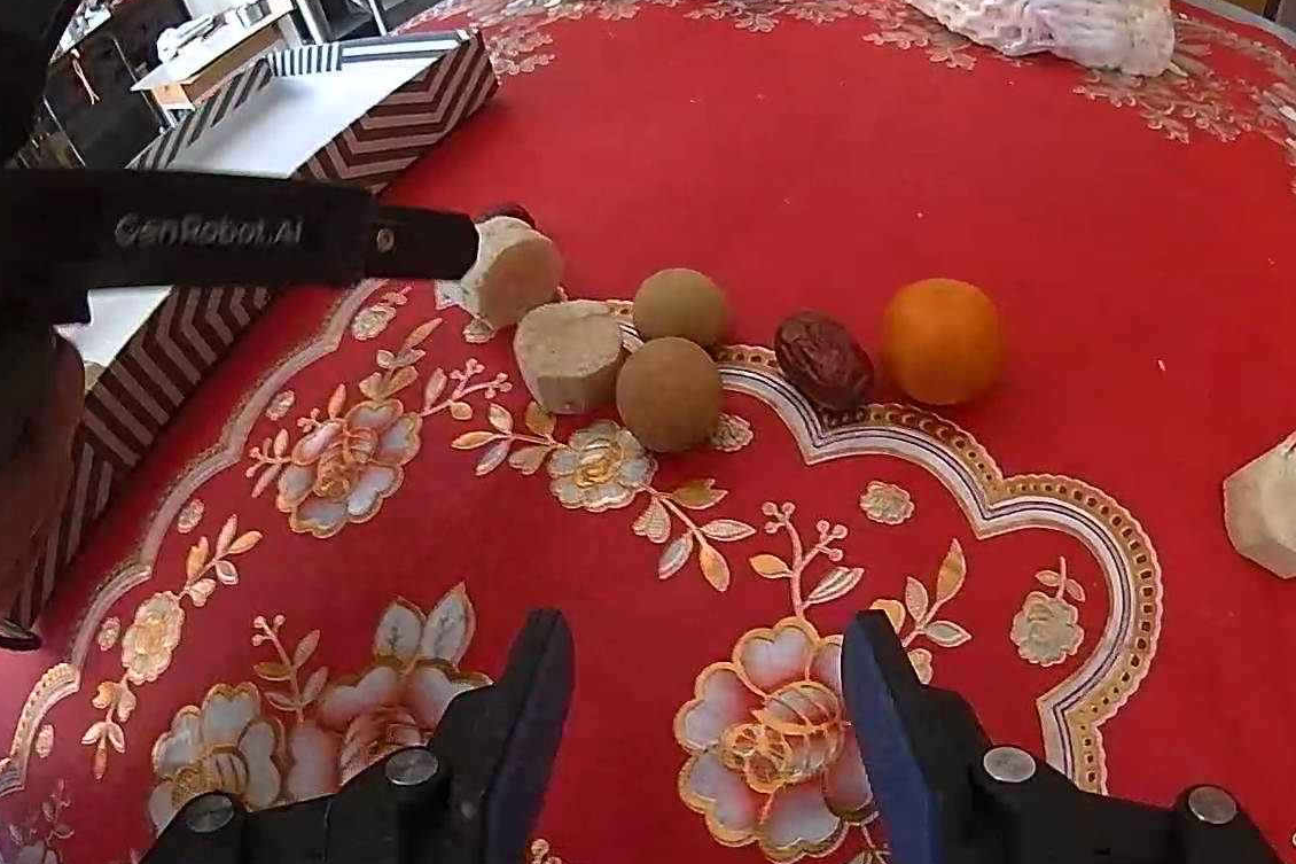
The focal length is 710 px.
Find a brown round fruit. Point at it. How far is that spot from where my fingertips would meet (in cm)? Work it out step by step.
Where the fingertips would meet: at (700, 646), depth ≈ 12.9 cm
Brown round fruit: at (668, 389), depth ≈ 16.4 cm
Forward = object depth - fingertip depth = 16.4 - 12.9 = 3.5 cm
Right of the fingertips ≈ -0.7 cm
Down from the fingertips ≈ -5.1 cm
Total distance = √(forward² + right² + down²) = √(3.5² + (-0.7)² + (-5.1)²) = 6.2 cm
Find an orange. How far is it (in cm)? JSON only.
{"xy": [942, 333], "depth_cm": 15.8}
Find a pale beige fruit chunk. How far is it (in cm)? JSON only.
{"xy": [1286, 514], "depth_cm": 12.5}
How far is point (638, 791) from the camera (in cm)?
13.2
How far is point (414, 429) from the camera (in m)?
0.195
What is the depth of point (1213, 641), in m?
0.128
